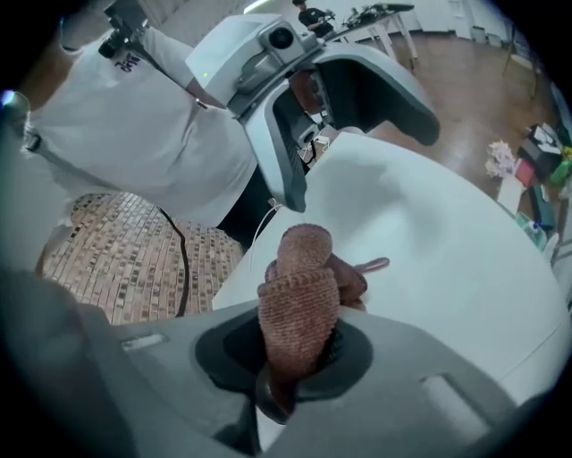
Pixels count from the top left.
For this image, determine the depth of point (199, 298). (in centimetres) 91.8 centimetres
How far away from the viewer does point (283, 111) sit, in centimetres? 9.3 centimetres
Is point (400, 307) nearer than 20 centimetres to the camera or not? yes
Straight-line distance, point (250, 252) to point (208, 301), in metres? 0.984 metres
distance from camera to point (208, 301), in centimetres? 95.3 centimetres
